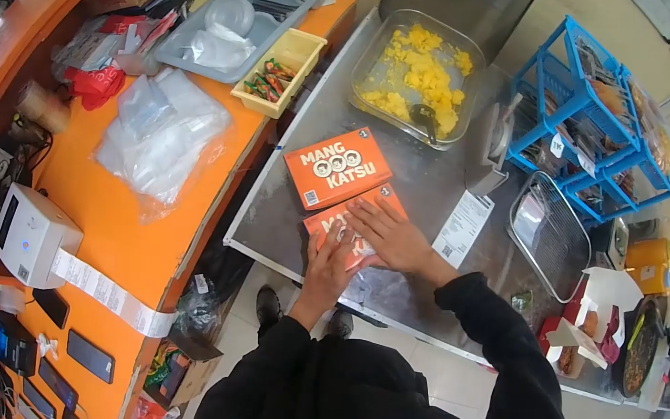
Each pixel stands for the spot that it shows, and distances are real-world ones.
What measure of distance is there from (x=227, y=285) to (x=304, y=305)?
0.767 metres

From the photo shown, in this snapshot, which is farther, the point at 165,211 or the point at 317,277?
the point at 165,211

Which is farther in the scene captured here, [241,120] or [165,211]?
[241,120]

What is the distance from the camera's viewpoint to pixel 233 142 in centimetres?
60.3

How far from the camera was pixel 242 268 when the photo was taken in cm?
120.1

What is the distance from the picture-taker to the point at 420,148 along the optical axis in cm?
62.4

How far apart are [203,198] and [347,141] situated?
0.306 m

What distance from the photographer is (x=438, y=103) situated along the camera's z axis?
0.633 meters

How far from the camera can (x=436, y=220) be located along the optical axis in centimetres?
58.7

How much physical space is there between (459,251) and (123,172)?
2.456 ft

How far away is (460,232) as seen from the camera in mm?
584

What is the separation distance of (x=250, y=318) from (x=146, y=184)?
81.6 centimetres

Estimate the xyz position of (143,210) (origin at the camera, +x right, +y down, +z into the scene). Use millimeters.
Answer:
(-404, -1, 529)

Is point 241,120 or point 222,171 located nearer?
point 222,171

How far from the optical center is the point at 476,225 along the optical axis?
590 millimetres

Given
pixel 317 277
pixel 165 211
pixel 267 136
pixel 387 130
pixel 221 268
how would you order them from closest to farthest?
pixel 317 277
pixel 165 211
pixel 387 130
pixel 267 136
pixel 221 268

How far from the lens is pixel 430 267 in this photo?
46.2cm

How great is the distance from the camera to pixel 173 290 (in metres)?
0.532

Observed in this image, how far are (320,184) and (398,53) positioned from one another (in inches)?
16.79

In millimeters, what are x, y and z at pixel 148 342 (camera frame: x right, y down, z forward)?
(-391, 280, 484)

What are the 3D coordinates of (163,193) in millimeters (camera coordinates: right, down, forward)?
(-359, -37, 545)

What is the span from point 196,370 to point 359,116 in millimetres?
929

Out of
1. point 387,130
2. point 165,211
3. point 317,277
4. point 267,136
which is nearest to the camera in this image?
point 317,277
